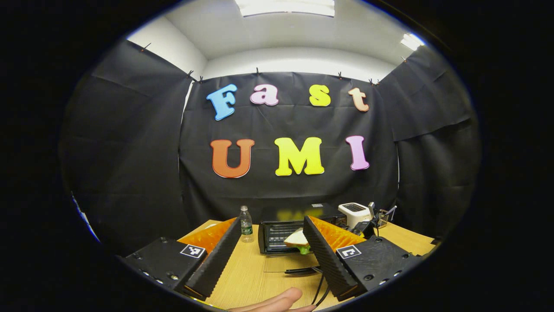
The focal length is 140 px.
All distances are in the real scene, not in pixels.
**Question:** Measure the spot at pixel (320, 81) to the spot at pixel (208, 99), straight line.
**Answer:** approx 98 cm

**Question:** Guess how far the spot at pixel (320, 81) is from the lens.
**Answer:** Roughly 100 cm from the viewpoint.

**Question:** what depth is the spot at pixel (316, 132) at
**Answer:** About 96 cm.

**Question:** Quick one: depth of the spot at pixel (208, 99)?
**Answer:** Estimated at 96 cm.

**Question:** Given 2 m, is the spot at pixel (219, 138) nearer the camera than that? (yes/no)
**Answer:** Yes

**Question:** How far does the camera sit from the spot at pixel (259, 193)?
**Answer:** Looks like 86 cm.

